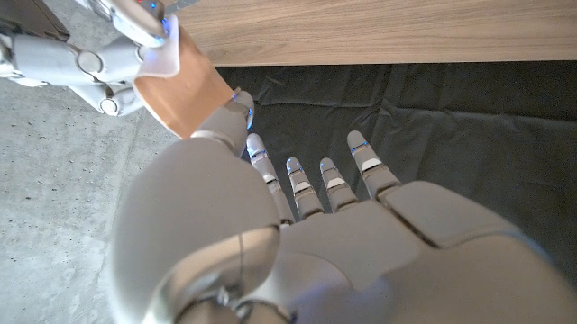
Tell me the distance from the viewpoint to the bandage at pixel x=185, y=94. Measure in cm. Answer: Approximately 13.5 cm
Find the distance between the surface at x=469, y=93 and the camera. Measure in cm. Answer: Approximately 37.7 cm
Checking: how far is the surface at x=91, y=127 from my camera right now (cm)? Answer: Approximately 68.9 cm
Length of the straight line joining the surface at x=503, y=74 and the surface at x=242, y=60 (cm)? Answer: Approximately 62.8 cm
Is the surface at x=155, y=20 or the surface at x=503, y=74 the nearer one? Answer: The surface at x=155, y=20
